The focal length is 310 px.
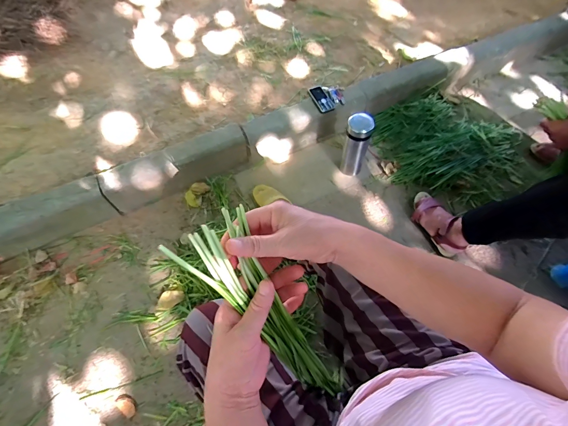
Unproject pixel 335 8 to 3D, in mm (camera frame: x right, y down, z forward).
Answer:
(286, -1132, 1694)

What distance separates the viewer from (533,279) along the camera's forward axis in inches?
37.87

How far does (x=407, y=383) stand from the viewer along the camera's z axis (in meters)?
0.401

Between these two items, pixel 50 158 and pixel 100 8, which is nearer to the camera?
pixel 50 158

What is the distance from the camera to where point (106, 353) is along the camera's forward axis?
0.865 m

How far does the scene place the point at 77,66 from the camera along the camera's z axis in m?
1.347

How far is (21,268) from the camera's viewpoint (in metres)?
0.990

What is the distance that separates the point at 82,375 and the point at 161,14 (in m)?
1.660

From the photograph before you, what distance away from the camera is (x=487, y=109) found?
1.347m

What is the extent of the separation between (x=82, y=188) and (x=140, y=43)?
0.864m

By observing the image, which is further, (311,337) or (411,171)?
(411,171)

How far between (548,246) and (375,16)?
1379 millimetres

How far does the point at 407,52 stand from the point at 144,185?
1307 mm

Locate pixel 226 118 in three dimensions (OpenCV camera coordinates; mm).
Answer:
(-227, -372, 1204)

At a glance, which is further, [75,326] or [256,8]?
[256,8]

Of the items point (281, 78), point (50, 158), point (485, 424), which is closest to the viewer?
point (485, 424)

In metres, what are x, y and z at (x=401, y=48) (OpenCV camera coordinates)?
(0.552, -0.771, 1.437)

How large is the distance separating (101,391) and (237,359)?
75.7cm

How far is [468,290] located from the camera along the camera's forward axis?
333mm

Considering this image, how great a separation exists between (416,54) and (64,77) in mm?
1595

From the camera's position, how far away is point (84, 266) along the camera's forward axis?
3.369 feet

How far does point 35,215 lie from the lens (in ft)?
2.973

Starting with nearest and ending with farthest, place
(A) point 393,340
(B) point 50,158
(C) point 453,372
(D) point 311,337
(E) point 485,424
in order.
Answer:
(E) point 485,424 → (C) point 453,372 → (A) point 393,340 → (D) point 311,337 → (B) point 50,158
